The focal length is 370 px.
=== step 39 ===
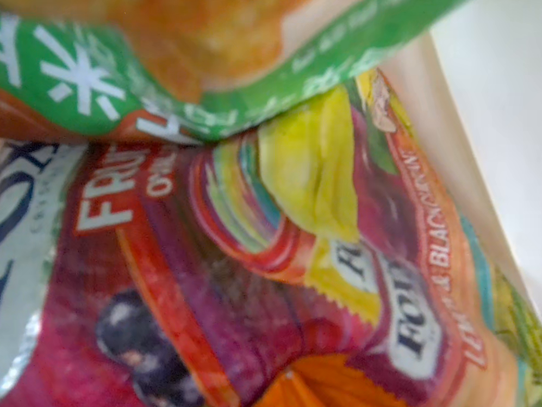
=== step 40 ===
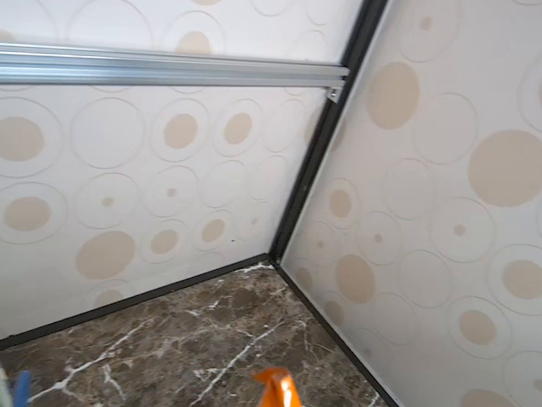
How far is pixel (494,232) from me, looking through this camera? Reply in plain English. 578 millimetres, roughly.
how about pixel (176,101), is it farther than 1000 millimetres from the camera no
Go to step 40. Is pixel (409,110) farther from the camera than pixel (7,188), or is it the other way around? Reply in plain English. Pixel (409,110), by depth.
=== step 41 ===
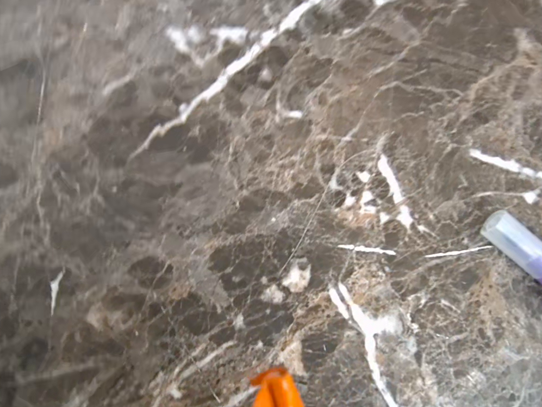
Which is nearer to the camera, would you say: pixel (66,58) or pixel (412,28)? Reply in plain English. Pixel (66,58).
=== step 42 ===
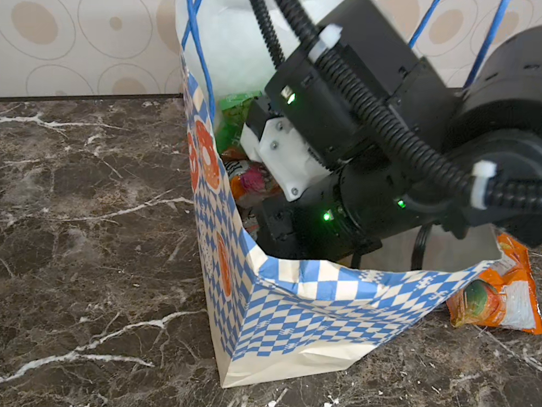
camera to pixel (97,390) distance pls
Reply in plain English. I'd say 373 millimetres.
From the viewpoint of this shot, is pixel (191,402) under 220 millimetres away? no
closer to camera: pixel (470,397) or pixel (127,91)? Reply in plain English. Pixel (470,397) sits closer.
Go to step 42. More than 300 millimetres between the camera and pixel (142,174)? yes
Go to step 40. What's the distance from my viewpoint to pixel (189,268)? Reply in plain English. Estimated at 795 millimetres.
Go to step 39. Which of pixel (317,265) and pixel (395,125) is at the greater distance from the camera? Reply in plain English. The farther one is pixel (395,125).
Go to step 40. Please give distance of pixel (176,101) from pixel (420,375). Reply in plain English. ~650 millimetres
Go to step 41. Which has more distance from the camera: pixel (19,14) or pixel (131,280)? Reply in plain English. That's pixel (19,14).
